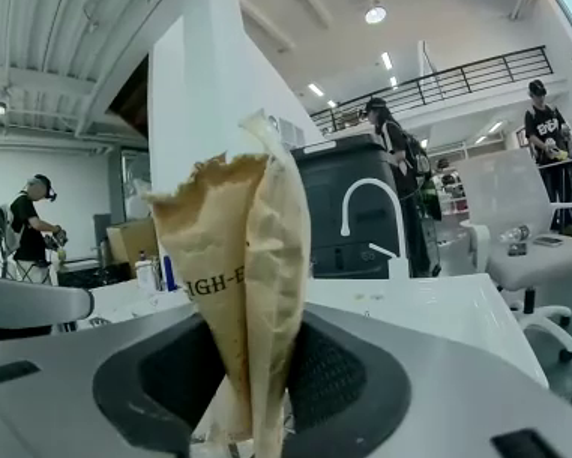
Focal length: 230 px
- What distance is the spot at pixel (111, 99) from the camera at in m? Return JSON.
- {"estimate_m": 1.97}
- Report the point-to-point distance between the spot at pixel (433, 99) and the spot at pixel (239, 232). I need it in m. Return JSON.
- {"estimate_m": 6.36}
- What's the range from the camera to the brown paper pack @ (252, 256) in m? Return JSON.
- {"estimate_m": 0.07}
